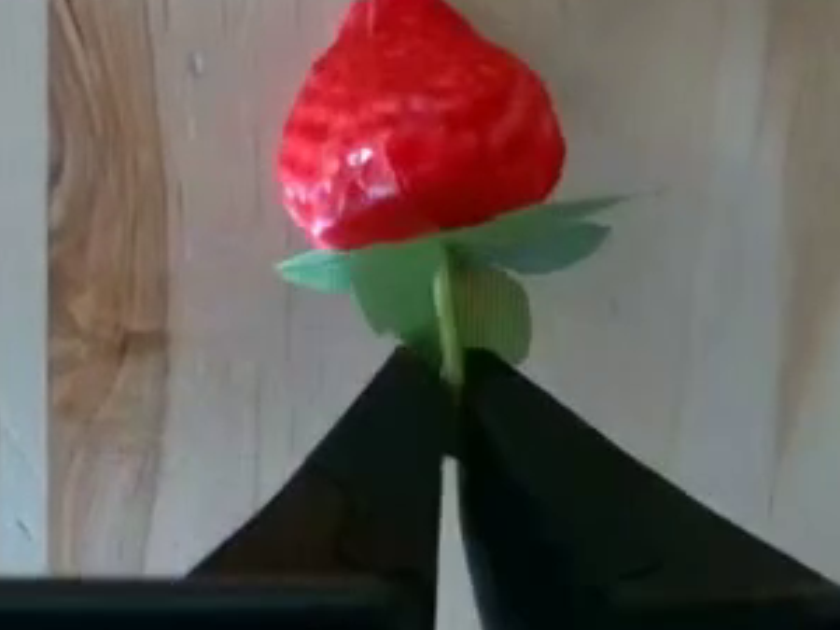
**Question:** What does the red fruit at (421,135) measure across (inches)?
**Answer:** 1.1 in

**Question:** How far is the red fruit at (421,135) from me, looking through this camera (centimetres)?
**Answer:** 9.8 cm

